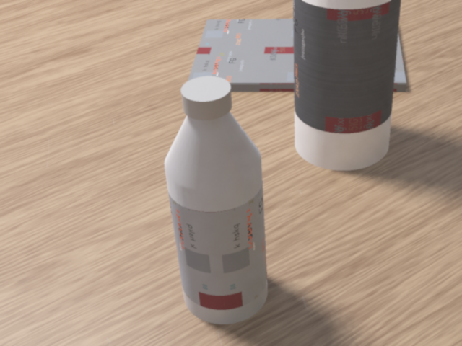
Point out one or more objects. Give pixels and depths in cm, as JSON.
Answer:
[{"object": "bottle", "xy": [217, 207], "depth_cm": 44.6}]

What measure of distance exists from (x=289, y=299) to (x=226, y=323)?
5.1 cm

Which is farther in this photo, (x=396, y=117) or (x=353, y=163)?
(x=396, y=117)

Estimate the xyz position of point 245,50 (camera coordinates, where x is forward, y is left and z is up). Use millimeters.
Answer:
(821, -17, 140)

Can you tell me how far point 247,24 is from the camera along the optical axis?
34.46 inches

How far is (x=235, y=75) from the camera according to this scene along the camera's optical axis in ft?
2.546

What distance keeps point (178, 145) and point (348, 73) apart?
0.201 meters

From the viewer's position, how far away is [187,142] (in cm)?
43.9

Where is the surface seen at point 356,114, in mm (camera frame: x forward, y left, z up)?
(611, -107, 49)

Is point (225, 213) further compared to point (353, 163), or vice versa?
point (353, 163)

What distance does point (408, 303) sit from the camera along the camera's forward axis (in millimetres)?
515

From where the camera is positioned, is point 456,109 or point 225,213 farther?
point 456,109

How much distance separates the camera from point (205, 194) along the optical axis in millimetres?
440

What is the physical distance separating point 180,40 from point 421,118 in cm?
32.0

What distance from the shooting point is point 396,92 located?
74.7 centimetres

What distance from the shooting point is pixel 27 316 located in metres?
0.529

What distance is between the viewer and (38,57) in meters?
0.863

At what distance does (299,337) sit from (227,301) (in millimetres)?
55
